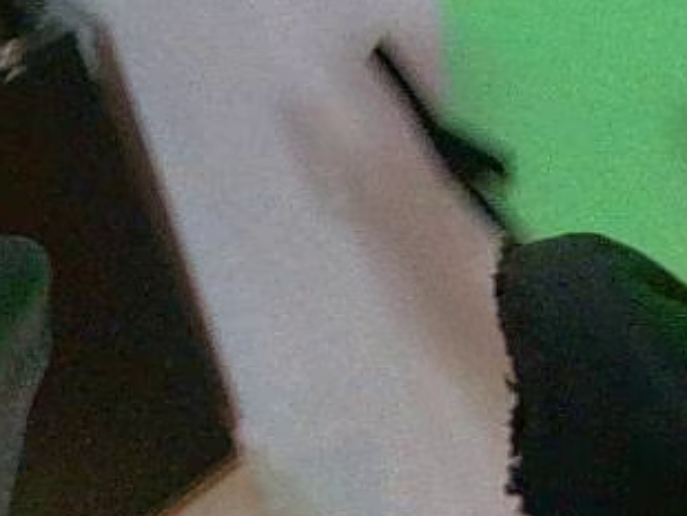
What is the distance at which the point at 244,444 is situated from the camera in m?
0.865

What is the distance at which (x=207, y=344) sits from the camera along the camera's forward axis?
0.768 metres

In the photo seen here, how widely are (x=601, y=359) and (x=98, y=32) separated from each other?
52.2cm

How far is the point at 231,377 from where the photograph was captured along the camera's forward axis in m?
0.788

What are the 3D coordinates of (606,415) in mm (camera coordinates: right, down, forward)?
(22, 13, 82)

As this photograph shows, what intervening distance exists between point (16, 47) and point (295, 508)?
1.662 feet

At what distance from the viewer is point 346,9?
310mm

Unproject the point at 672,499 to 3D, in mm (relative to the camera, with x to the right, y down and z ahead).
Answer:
(24, 18, 74)

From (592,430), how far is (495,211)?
0.227 meters

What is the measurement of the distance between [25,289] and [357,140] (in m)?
0.279

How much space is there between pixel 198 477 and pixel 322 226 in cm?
47.4

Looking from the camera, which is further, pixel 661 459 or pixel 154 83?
pixel 154 83

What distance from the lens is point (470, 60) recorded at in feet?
0.900

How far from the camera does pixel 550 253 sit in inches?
4.02

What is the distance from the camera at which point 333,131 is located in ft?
1.211

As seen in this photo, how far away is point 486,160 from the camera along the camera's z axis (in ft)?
0.966

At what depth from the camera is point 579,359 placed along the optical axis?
87 millimetres

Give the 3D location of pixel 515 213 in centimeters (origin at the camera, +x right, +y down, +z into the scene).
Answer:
(5.4, -1.5, 29.9)

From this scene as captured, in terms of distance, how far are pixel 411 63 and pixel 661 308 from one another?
22.4 cm
